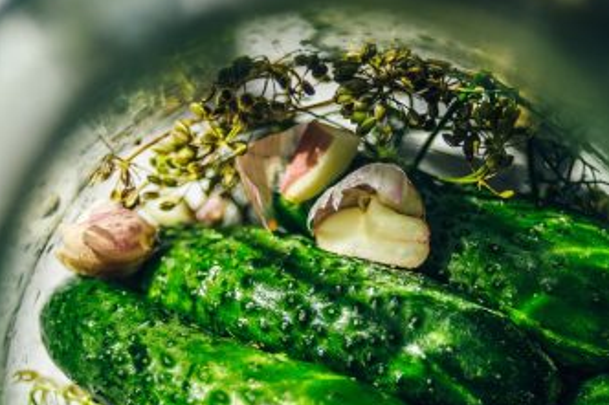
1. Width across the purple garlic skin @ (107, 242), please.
0.017 metres
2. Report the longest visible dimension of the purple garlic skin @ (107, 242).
0.025 metres
